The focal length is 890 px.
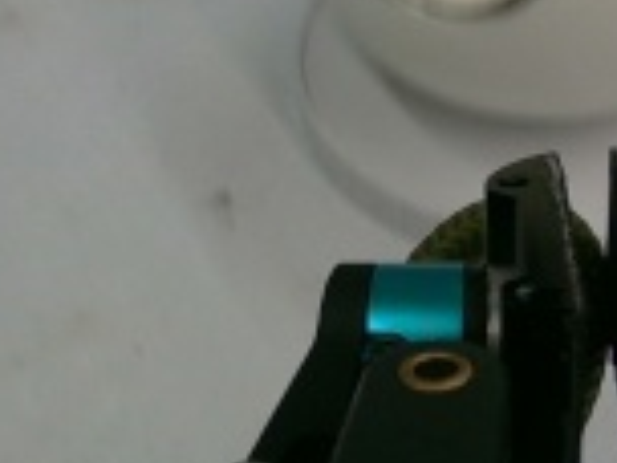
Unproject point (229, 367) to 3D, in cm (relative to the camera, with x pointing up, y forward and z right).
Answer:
(-3.3, 22.7, -1.8)

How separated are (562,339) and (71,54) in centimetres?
27.2

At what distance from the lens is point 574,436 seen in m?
0.08

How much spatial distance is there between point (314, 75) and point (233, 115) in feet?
0.10

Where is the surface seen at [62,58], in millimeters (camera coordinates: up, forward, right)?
(59, 319, -80)

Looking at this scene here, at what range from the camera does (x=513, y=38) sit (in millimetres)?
194

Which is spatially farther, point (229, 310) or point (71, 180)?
point (71, 180)

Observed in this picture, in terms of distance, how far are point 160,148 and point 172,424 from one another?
9.6 centimetres

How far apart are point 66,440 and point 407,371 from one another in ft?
0.55

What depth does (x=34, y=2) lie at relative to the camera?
34.3 cm

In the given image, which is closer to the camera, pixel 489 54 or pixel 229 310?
pixel 489 54

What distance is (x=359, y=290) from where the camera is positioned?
0.09 metres

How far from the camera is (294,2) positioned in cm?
32.3

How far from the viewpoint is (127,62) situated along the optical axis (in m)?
0.31

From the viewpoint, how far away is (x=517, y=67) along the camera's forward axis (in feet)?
0.66

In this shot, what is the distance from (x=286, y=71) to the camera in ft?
0.98

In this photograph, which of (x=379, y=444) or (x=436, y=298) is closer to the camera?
(x=379, y=444)
